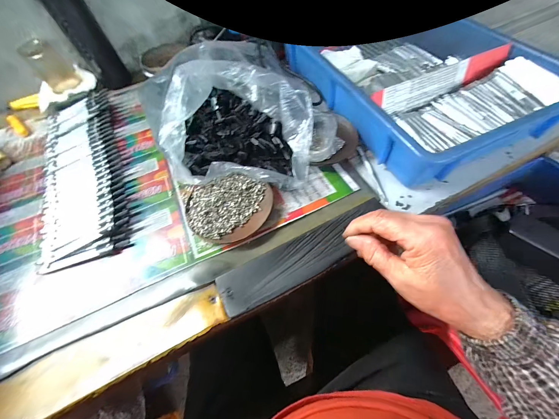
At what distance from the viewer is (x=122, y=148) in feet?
1.32

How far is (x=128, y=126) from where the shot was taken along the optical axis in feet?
1.45

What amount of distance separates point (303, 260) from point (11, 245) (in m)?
0.40

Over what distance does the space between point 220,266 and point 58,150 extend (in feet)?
1.22

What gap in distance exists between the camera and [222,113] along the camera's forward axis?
15.74 inches

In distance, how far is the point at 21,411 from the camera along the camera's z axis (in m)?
0.22

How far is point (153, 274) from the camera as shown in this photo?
28.5 cm

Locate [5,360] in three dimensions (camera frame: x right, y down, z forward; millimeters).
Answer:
(-288, 159, 248)

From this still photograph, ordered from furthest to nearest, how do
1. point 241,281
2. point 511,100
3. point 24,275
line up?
point 511,100, point 24,275, point 241,281

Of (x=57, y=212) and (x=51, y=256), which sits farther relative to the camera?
(x=57, y=212)

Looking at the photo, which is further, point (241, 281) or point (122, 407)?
point (122, 407)

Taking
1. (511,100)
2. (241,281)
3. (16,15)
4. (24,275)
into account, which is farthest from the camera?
(16,15)

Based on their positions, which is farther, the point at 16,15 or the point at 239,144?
the point at 16,15

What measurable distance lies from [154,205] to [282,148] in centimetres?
20.2

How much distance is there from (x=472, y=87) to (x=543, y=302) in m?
0.34

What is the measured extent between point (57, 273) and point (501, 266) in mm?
620

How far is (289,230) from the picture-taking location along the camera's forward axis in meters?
0.31

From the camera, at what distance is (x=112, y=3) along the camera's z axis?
18.25 inches

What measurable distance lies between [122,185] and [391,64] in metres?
0.54

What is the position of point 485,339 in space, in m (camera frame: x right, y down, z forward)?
(0.155, 0.097, 0.176)

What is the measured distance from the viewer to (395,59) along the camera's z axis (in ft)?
1.58

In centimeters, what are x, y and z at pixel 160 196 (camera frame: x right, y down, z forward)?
(-17.6, -1.9, 34.9)

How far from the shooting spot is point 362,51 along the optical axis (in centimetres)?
49.7
